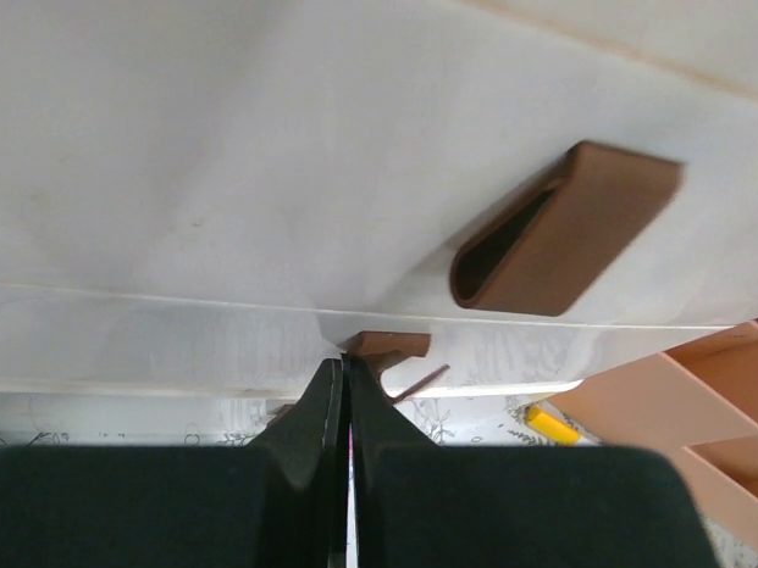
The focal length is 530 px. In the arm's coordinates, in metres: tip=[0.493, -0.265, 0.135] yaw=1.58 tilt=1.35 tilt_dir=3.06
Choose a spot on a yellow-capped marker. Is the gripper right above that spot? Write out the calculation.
Yellow-capped marker: at (541, 421)
Spot straight below the gripper: (347, 364)
Gap right in the image ≈ 0.163 m
Gap up in the image ≈ 0.022 m (measured in the arm's xy plane; from this camera angle, the point appears below the landing spot)
Image right, in the arm's axes = (cos(yaw), sin(yaw)) = (cos(1.58), sin(1.58)) = (-0.009, 1.000)
Image up, in the arm's axes = (-sin(yaw), cos(yaw)) = (-1.000, -0.009)
Move = gap right × image right + gap up × image up = 0.163 × (-0.009, 1.000) + 0.022 × (-1.000, -0.009) = (-0.023, 0.163) m
Target = tip + move = (0.493, -0.265) + (-0.023, 0.163) = (0.470, -0.102) m
Distance to move = √((-0.023)² + 0.163²) = 0.165 m
Lined up (within 0.02 m)? 0.165 ≥ 0.02, so no
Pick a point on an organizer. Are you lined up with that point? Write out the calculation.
Organizer: at (724, 402)
Spot straight below the gripper: (347, 364)
Gap right in the image ≈ 0.207 m
Gap up in the image ≈ 0.017 m (measured in the arm's xy plane; from this camera angle, the point appears below the landing spot)
Image right, in the arm's axes = (cos(yaw), sin(yaw)) = (cos(1.58), sin(1.58)) = (-0.009, 1.000)
Image up, in the arm's axes = (-sin(yaw), cos(yaw)) = (-1.000, -0.009)
Move = gap right × image right + gap up × image up = 0.207 × (-0.009, 1.000) + 0.017 × (-1.000, -0.009) = (-0.019, 0.207) m
Target = tip + move = (0.493, -0.265) + (-0.019, 0.207) = (0.474, -0.058) m
Distance to move = √((-0.019)² + 0.207²) = 0.208 m
Lined up (within 0.02 m)? 0.208 ≥ 0.02, so no
